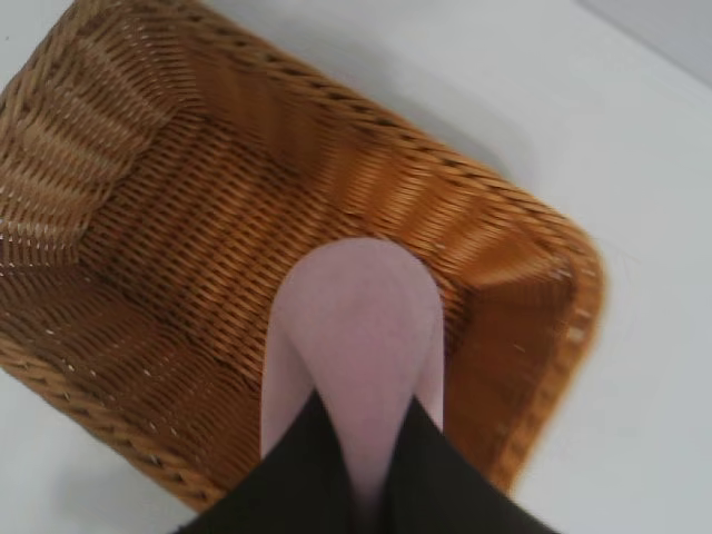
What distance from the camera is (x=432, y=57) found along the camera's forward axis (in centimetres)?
25.8

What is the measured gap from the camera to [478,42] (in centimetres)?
25.9

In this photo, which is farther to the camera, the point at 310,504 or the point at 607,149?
the point at 607,149

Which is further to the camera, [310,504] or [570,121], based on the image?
[570,121]

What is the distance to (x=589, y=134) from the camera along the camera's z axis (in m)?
0.257

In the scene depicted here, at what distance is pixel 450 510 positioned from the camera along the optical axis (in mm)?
69

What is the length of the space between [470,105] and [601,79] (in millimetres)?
60

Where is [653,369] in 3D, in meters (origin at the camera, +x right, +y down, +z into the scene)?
(0.123, 0.048, 0.240)

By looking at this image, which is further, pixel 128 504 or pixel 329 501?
pixel 128 504

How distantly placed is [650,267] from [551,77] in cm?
9.4

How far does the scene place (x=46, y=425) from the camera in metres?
0.247

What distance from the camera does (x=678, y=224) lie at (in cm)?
24.7

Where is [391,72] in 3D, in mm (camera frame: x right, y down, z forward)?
(14, -82, 257)

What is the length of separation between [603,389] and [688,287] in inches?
2.22

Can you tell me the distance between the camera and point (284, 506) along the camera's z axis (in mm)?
69

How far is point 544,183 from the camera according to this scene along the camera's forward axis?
0.834ft

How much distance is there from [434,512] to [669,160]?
0.235 m
